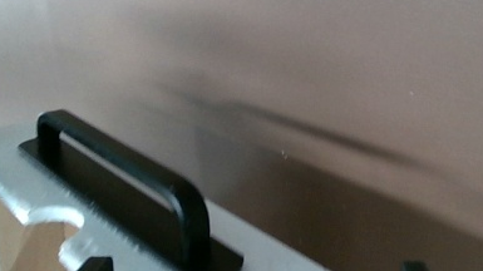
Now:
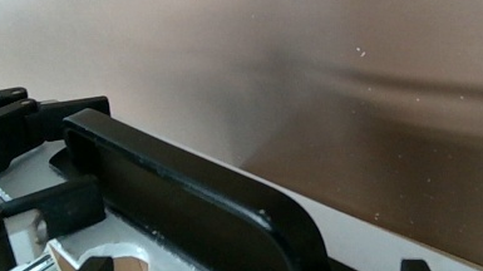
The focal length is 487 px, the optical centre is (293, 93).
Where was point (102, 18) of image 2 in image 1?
[83, 80]
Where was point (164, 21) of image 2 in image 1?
[135, 98]
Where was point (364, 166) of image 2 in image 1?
hidden
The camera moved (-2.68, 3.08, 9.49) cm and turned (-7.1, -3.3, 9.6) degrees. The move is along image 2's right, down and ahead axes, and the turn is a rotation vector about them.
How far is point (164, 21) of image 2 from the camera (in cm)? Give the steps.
In image 1: (135, 98)
Lens distortion: small
Corrected for the turn = (135, 98) rotated by (7.1, 3.3, -9.6) degrees = (163, 62)
Disparity in y = 62 − 21 = 41 px
Pixels from centre = 62 − 93 = -31 px
Depth = (focal length × move down − pixels from centre × move ahead) ÷ disparity = (487 × 3.08 − (-31) × 9.49) ÷ 41 = (1499.96 − (-294.19)) ÷ 41 = 1794.15 ÷ 41 = 43.8 cm
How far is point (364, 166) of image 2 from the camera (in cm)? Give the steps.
In image 1: hidden, so can't triangulate
Depth by eye ≈ 34.3 cm
